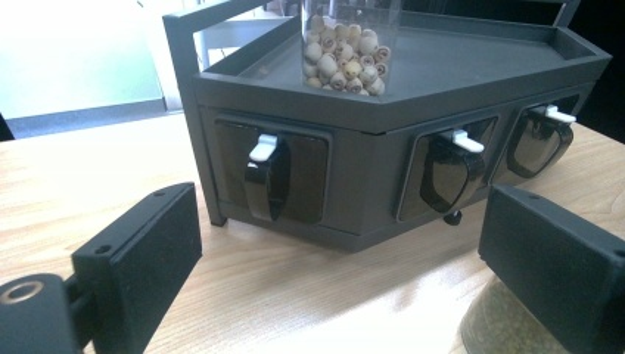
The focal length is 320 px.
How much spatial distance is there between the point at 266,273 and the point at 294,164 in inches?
3.95

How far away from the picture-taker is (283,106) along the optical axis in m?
0.201

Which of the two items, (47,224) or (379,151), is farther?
(47,224)

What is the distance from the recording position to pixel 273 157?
0.677 ft

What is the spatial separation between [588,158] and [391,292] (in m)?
0.377

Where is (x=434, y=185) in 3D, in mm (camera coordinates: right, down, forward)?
(92, 6, 242)

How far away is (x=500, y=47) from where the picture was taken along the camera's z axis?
36.2cm

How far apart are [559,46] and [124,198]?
0.494 metres

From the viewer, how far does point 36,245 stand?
26.9 cm

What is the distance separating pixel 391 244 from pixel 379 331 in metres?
0.085

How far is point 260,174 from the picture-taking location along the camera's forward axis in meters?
0.204

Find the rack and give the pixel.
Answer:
(383, 111)

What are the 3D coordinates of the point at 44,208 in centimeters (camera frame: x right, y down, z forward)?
(-25.4, 3.0, 30.1)

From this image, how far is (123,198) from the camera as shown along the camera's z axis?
1.041 ft

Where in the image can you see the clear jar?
(347, 50)

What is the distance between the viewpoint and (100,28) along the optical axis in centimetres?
134.4

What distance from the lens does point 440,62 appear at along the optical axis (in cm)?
30.9

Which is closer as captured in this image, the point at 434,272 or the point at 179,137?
the point at 434,272

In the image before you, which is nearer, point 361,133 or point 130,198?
point 361,133
